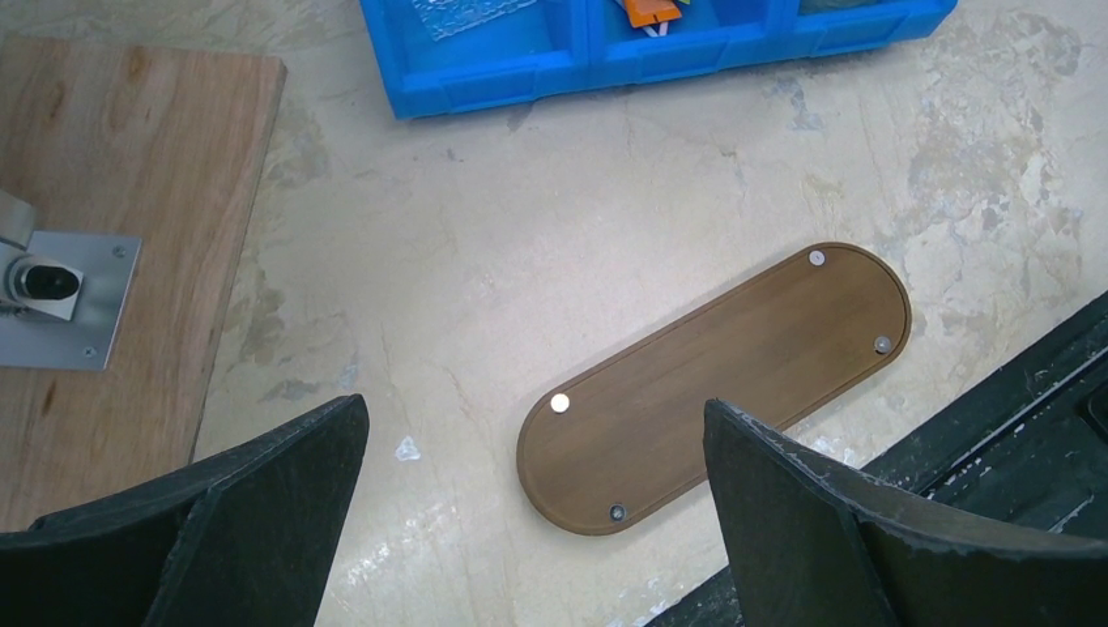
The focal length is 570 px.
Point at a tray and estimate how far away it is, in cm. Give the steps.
Position in the image: (541, 410)
Opposite edges: (528, 496), (895, 275)
Size in pixels = √((895 − 528)² + (496 − 275)²) = 428 px
True size ≈ 30.9 cm
Depth = focal length × true size ÷ size in pixels = 570 × 30.9 ÷ 428 = 41.2 cm
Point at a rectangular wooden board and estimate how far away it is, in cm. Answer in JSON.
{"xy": [118, 196], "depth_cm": 42.2}
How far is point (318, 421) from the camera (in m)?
0.119
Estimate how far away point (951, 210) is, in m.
0.461
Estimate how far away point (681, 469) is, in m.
0.372
